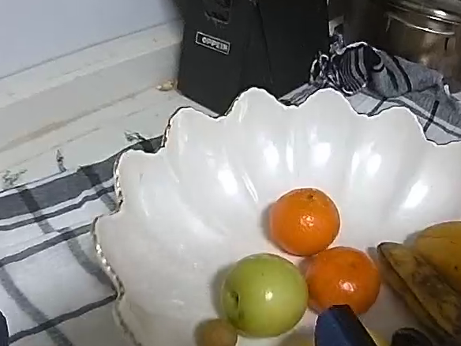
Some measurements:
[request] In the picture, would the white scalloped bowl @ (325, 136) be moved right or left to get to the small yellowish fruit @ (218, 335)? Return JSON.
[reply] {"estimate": "left"}
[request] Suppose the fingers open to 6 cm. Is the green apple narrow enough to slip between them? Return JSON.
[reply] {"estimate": true}
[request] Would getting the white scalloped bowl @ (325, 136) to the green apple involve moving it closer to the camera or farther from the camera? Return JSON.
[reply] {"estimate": "closer"}
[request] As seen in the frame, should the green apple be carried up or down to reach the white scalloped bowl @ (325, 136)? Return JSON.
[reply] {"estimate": "up"}
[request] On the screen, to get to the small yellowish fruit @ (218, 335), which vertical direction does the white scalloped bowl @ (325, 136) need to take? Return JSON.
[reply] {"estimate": "down"}
